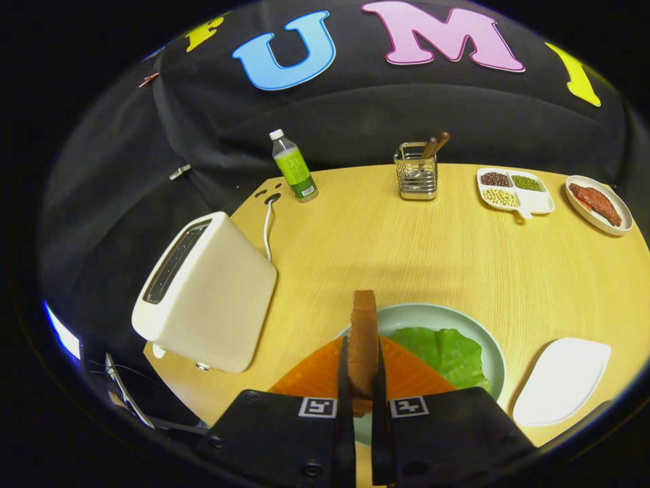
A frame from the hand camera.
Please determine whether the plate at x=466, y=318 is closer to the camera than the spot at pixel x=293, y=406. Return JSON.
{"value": false}
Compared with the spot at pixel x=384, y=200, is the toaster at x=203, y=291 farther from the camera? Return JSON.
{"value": false}
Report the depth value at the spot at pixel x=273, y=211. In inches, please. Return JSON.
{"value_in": 22.4}
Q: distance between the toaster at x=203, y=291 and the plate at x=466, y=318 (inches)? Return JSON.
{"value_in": 11.3}
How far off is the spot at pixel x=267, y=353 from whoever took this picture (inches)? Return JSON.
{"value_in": 10.7}
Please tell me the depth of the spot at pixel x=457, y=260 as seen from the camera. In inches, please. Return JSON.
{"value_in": 11.0}
